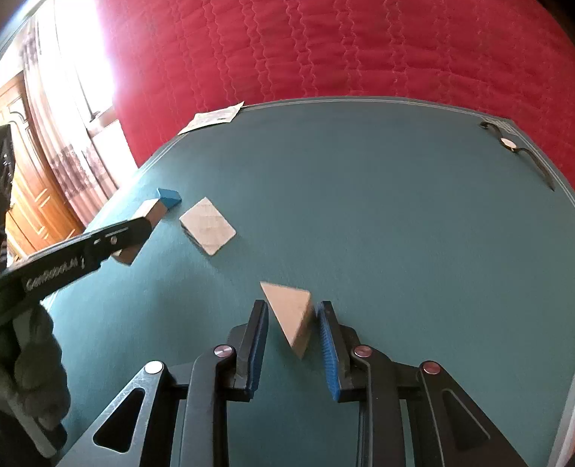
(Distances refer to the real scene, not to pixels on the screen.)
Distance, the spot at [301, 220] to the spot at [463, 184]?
6.6 inches
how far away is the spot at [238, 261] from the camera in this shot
6.6 inches
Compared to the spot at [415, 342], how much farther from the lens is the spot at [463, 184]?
3.0 inches
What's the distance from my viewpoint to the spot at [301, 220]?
7.3 inches
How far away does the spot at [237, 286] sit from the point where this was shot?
6.0 inches
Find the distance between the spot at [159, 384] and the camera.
2.2 inches
